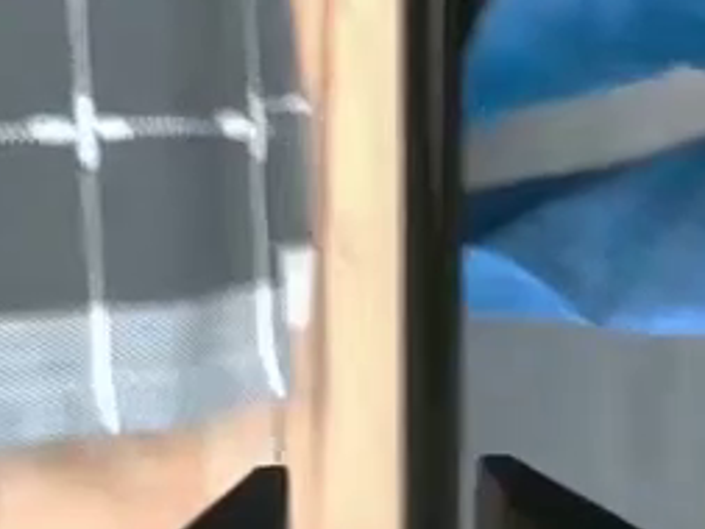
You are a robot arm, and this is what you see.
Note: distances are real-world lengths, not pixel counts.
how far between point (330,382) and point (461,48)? 8.5 cm
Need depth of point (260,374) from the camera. 19.0 cm
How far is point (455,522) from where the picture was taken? 22.8 cm
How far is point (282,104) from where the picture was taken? 19.1 cm
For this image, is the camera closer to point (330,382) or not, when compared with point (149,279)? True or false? false
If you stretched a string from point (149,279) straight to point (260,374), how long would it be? 3.3 cm
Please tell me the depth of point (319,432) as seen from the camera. 20.1 cm
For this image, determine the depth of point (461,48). 22.0 cm
